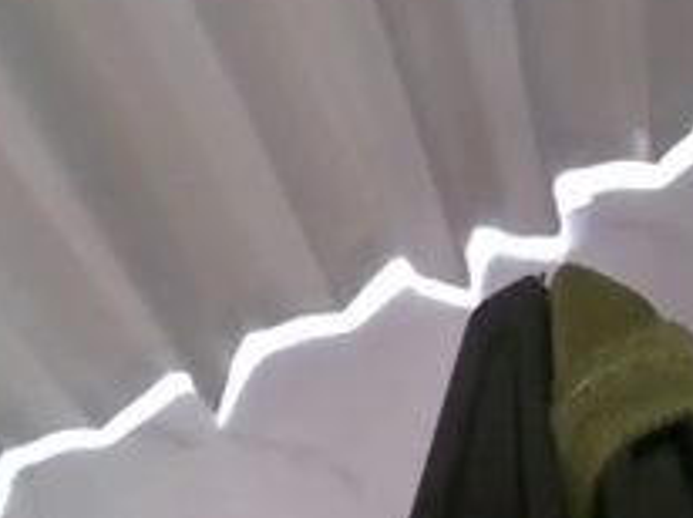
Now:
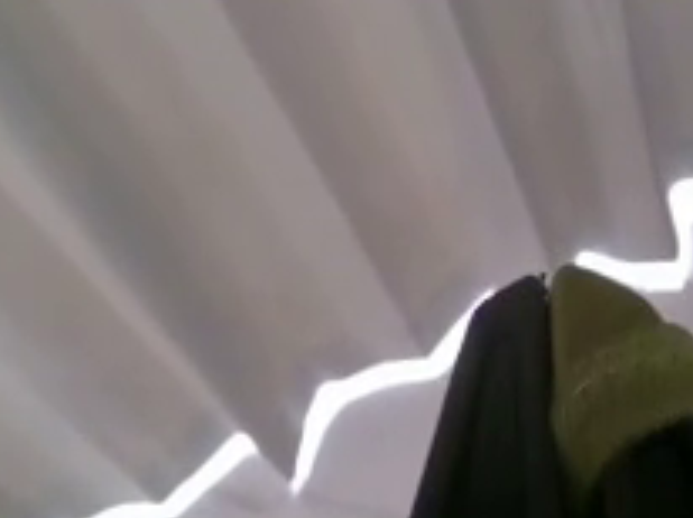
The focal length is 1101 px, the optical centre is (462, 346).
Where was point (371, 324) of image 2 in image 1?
[297, 281]
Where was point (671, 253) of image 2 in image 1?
[553, 231]
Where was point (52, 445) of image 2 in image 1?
[8, 373]
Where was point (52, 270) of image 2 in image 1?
[24, 209]
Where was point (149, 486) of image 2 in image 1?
[91, 414]
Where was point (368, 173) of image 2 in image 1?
[300, 143]
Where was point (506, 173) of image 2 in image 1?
[417, 151]
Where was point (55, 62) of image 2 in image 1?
[45, 24]
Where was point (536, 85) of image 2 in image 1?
[445, 78]
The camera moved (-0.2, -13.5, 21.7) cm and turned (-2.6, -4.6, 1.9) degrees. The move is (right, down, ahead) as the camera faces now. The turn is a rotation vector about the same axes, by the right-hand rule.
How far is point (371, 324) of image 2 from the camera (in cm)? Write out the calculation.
Match in image 1: (297, 281)
Lens distortion: small
Without the rotation = (297, 281) rotated by (2.6, 4.6, -1.9) degrees = (383, 236)
Parallax in y = 236 - 324 = -88 px
Pixels from centre = 236 - 346 = -110 px
Depth = (focal length * move down - pixels from centre * move ahead) / parallax = (1101 * (-13.5) - (-110) * 21.7) / (-88) = (-14863.5 - (-2387)) / (-88) = -12476.5 / (-88) = 141.8 cm
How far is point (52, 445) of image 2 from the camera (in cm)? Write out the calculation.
Match in image 1: (8, 373)
Lens distortion: small
Without the rotation = (8, 373) rotated by (2.6, 4.6, -1.9) degrees = (109, 336)
Parallax in y = 336 - 445 = -109 px
Pixels from centre = 336 - 346 = -10 px
Depth = (focal length * move down - pixels from centre * move ahead) / parallax = (1101 * (-13.5) - (-10) * 21.7) / (-109) = (-14863.5 - (-217)) / (-109) = -14646.5 / (-109) = 134.4 cm
